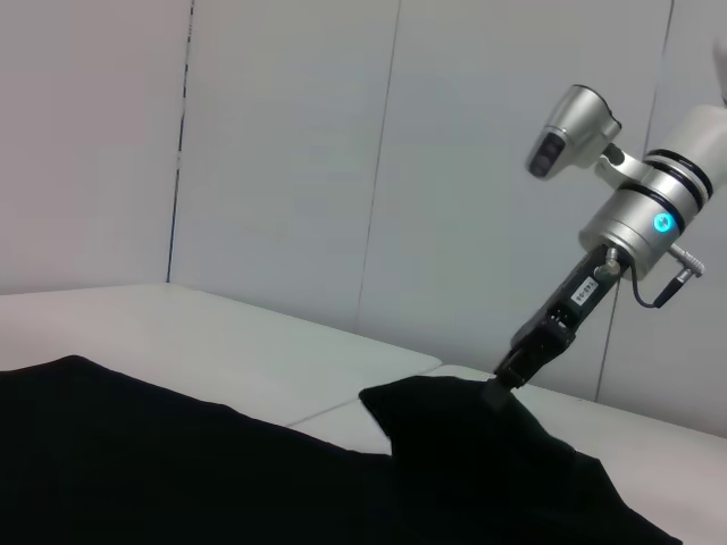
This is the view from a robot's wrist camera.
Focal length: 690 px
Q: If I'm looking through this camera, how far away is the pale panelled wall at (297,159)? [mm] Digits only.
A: 1093
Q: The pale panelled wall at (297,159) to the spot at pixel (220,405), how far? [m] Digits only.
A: 0.525
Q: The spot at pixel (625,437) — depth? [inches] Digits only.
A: 30.1
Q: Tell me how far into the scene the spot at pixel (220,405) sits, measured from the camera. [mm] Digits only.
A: 672
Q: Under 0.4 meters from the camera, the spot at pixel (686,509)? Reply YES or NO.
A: NO.
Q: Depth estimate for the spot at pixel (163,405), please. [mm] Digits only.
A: 654
